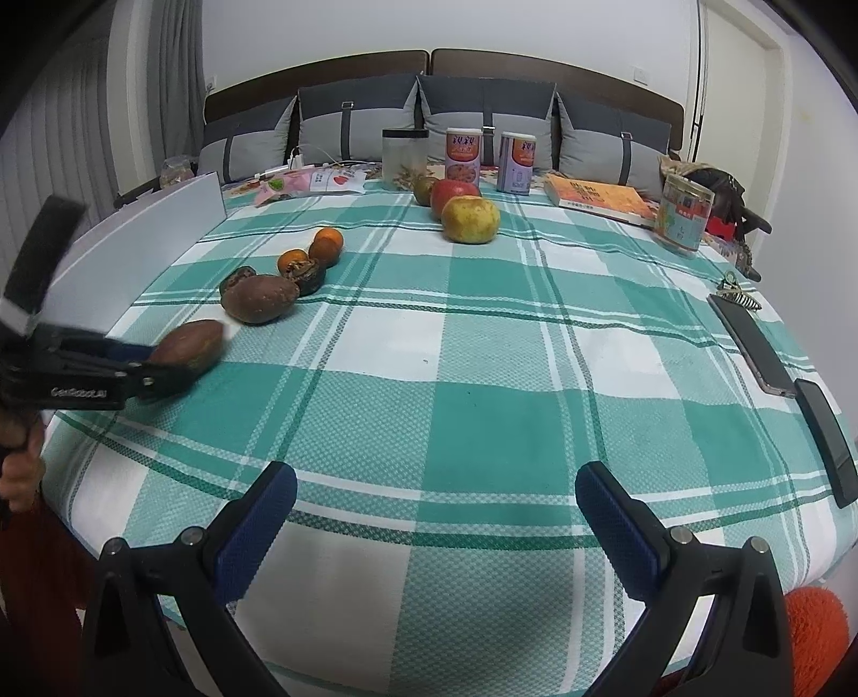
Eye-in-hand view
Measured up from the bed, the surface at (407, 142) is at 9.1 centimeters.
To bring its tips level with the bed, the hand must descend 3.0 centimeters.
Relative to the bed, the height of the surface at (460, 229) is 1.9 centimeters.
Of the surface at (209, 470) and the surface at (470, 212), the surface at (209, 470) is lower.
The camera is 14.7 centimeters above the bed.
